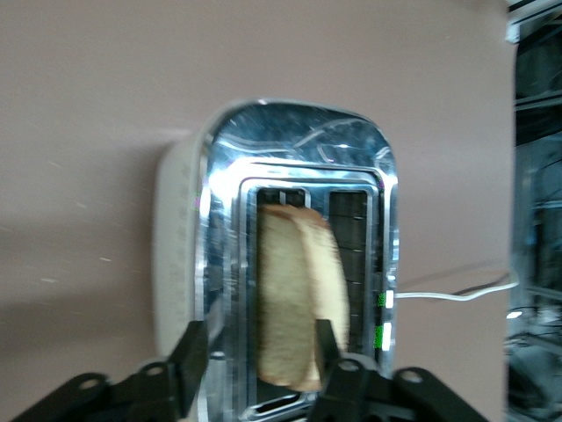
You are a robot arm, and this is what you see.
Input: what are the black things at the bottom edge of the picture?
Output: the gripper's fingers
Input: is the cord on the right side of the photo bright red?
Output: no, the cord on the right is white.
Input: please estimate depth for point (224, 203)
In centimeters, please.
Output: Looks like 18.6 centimeters.
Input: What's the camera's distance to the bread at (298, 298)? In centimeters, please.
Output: Maybe 19.9 centimeters.
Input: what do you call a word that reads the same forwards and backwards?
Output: it's called a palindrome.
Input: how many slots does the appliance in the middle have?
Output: it has two slots.
